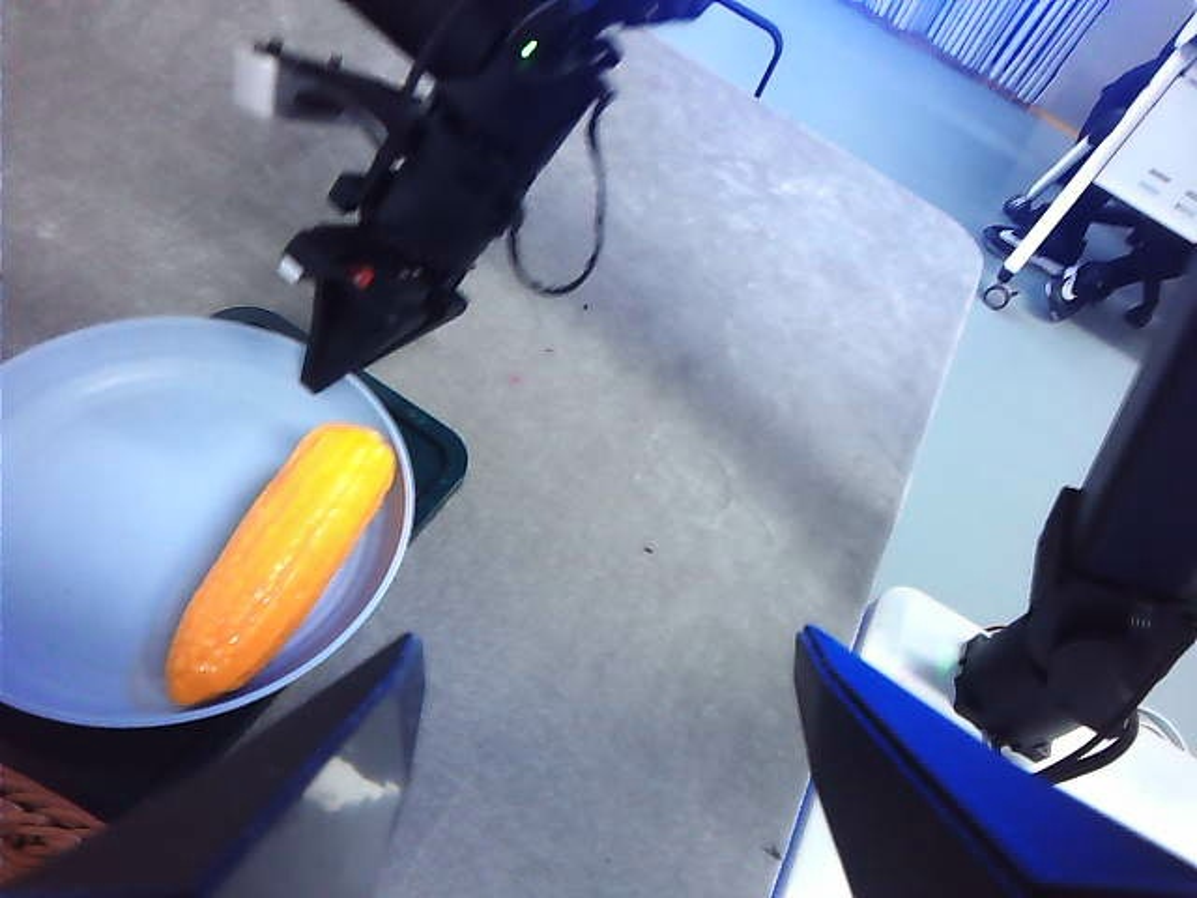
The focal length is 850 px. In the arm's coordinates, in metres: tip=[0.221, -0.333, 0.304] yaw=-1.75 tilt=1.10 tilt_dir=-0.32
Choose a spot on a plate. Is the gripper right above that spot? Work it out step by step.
Plate: at (111, 451)
Going straight down, the gripper lands: below the picture
Gap right in the picture ≈ -0.183 m
Gap up in the picture ≈ 0.214 m
Picture right, in the arm's axes = (cos(yaw), sin(yaw)) = (cos(-1.75), sin(-1.75)) = (-0.178, -0.984)
Picture up, in the arm's axes = (-sin(yaw), cos(yaw)) = (0.984, -0.178)
Move = gap right * picture right + gap up * picture up = -0.183 * (-0.178, -0.984) + 0.214 * (0.984, -0.178) = (0.243, 0.142) m
New position = tip + move = (0.221, -0.333) + (0.243, 0.142) = (0.464, -0.191) m
Distance to move = sqrt(0.243^2 + 0.142^2) = 0.281 m
Lined up (within 0.02 m)? 0.281 >= 0.02, so no
